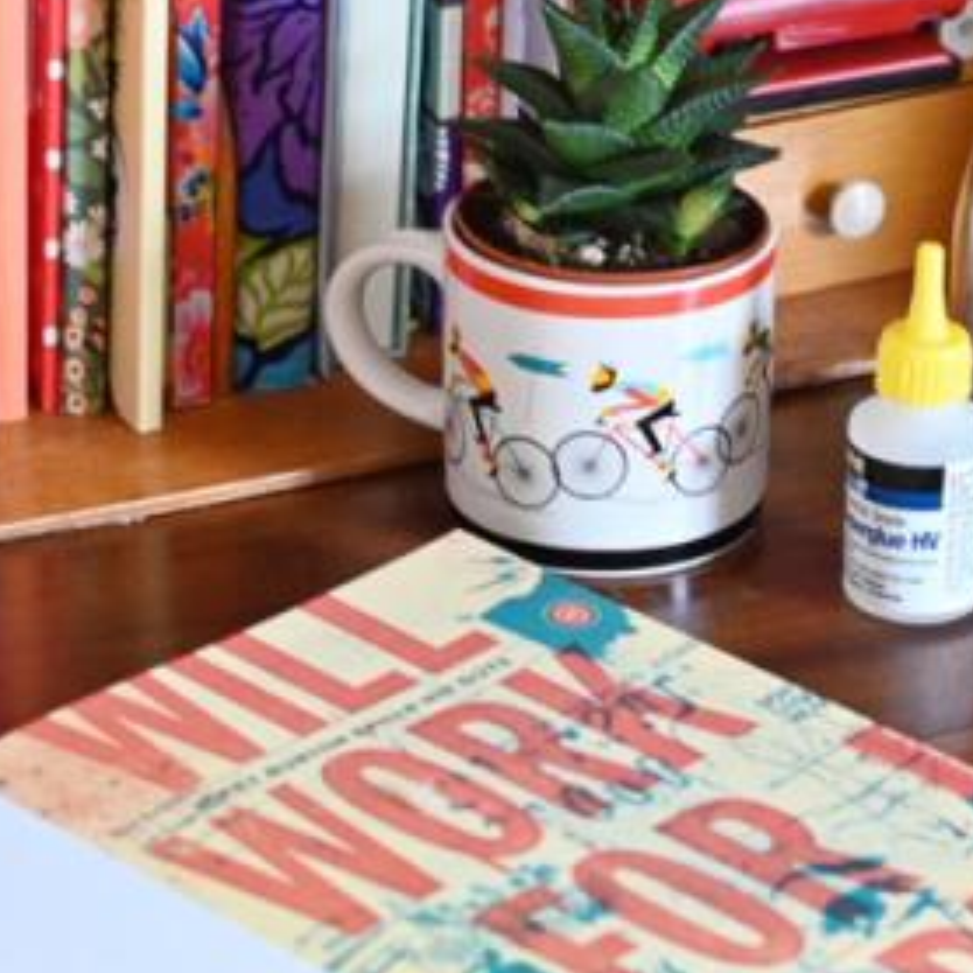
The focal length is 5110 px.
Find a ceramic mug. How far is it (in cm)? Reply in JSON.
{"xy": [582, 397], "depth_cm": 133.6}
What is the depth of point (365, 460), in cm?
142.4
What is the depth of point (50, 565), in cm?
137.1
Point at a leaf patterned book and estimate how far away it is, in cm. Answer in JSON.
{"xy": [278, 5], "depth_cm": 141.3}
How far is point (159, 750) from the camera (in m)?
1.245
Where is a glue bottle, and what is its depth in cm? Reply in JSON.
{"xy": [918, 467], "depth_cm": 132.0}
